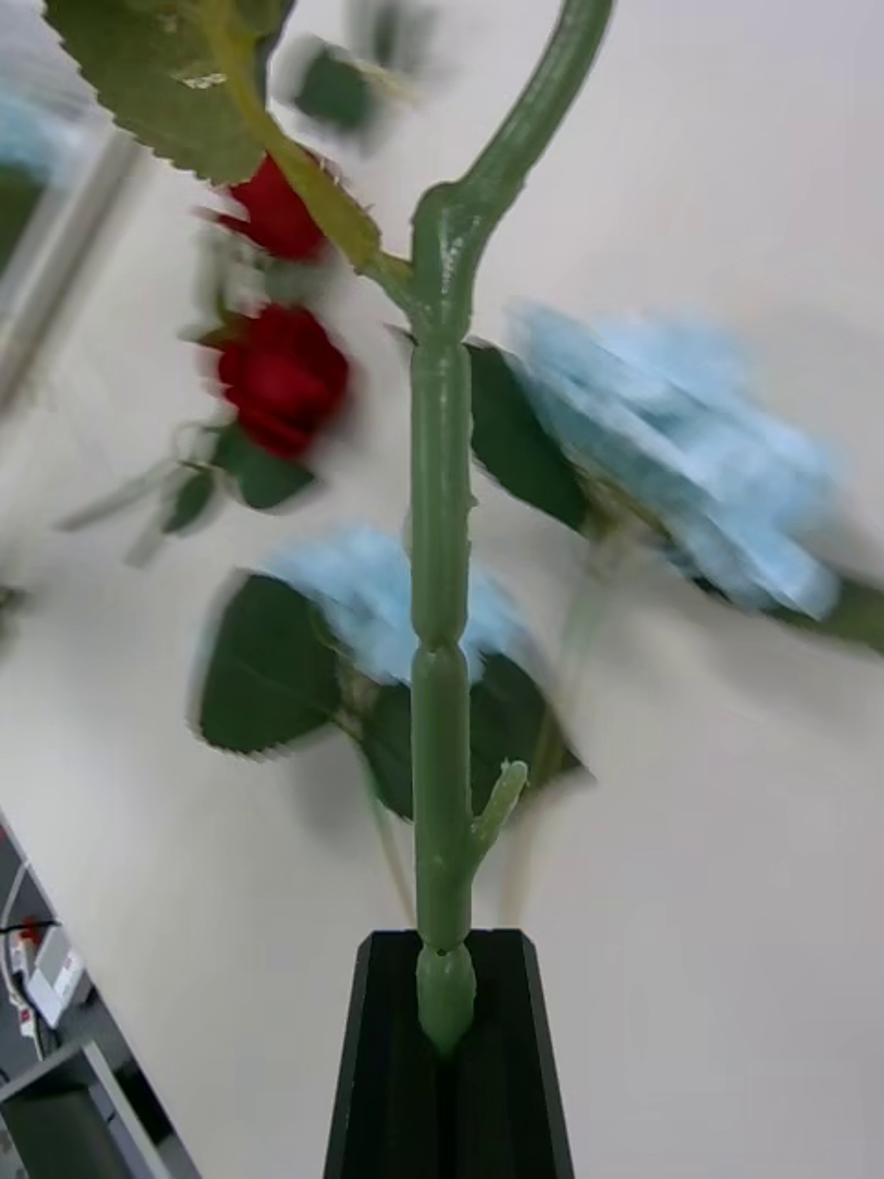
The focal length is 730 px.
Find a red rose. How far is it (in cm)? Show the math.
Pixel: (280, 378)
Opposite edges: (238, 334), (327, 423)
Apparent size = √((327 − 238)² + (423 − 334)²) = 126 px
Real size ≈ 7.0 cm
Distance from the camera = focal length × real size / apparent size = 730 × 7.0 / 126 = 40.6 cm
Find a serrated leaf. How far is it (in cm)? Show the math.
Pixel: (271, 665)
Opposite edges: (251, 752), (301, 595)
Apparent size = √((301 − 251)² + (752 − 595)²) = 165 px
Real size ≈ 8.0 cm
Distance from the camera = focal length × real size / apparent size = 730 × 8.0 / 165 = 35.4 cm
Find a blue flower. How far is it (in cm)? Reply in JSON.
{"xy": [682, 424], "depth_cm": 25.0}
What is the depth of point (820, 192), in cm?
32.5
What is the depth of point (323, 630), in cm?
34.7
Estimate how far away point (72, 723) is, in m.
0.540
